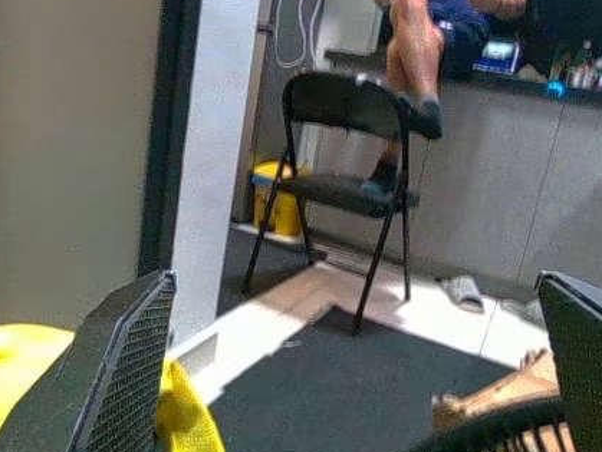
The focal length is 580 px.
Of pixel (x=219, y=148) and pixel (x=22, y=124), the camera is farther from pixel (x=219, y=148).
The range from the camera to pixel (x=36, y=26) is 35 inches.
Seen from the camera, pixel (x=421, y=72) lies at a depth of 66 inches.
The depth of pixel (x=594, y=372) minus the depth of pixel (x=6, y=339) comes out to -9 inches.
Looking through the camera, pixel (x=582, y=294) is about 4 inches away.
